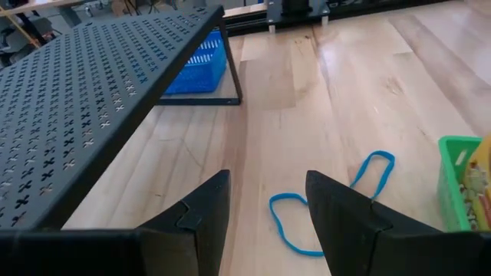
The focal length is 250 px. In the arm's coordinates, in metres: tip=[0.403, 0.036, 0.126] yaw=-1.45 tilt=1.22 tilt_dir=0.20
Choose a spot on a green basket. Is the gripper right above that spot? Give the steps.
Green basket: pixel (457, 146)
Going straight down, the gripper lands: below the picture
Error right in the picture ≈ 0.137 m
Error up in the picture ≈ 0.070 m
Picture right, in the arm's axes = (cos(yaw), sin(yaw)) = (cos(-1.45), sin(-1.45)) = (0.121, -0.993)
Picture up, in the arm's axes = (-sin(yaw), cos(yaw)) = (0.993, 0.121)
Move = error right × picture right + error up × picture up = 0.137 × (0.121, -0.993) + 0.070 × (0.993, 0.121) = (0.086, -0.128) m
Target = tip + move = (0.403, 0.036) + (0.086, -0.128) = (0.489, -0.092) m
Length of the move = √(0.086² + (-0.128)²) = 0.154 m
Lined up (within 0.02 m)? 0.154 ≥ 0.02, so no
